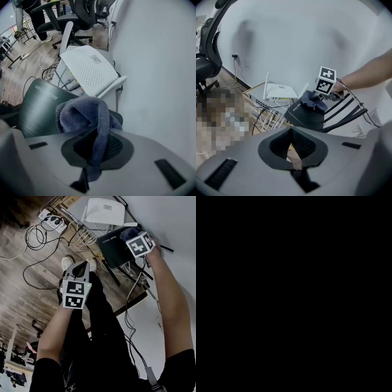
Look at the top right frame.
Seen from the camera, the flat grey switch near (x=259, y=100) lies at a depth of 25.7 cm.
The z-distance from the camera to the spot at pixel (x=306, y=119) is 22.8 cm.
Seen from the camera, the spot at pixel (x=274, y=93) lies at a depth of 27.6 cm.
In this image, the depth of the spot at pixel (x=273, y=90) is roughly 29.0 cm.
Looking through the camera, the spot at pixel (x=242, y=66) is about 49.6 cm away.
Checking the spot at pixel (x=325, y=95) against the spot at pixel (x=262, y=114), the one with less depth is the spot at pixel (x=325, y=95).
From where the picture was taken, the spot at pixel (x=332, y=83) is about 17.3 cm away.
